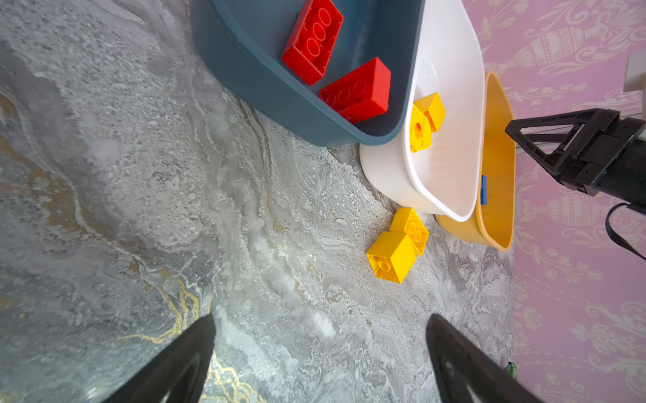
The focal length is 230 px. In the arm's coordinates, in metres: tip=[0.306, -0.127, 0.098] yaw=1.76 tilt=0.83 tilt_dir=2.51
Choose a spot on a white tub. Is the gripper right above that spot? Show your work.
White tub: at (429, 179)
Where the gripper would land: (240, 280)
Gap right in the image ≈ 0.260 m
Gap up in the image ≈ 0.088 m
Image right, in the arm's axes = (cos(yaw), sin(yaw)) = (cos(1.76), sin(1.76)) = (-0.188, 0.982)
Image up, in the arm's axes = (-sin(yaw), cos(yaw)) = (-0.982, -0.188)
Move = gap right × image right + gap up × image up = 0.260 × (-0.188, 0.982) + 0.088 × (-0.982, -0.188) = (-0.135, 0.239) m
New position = tip + move = (0.306, -0.127) + (-0.135, 0.239) = (0.171, 0.112) m
Distance to move = √((-0.135)² + 0.239²) = 0.274 m
Lined up (within 0.02 m)? 0.274 ≥ 0.02, so no
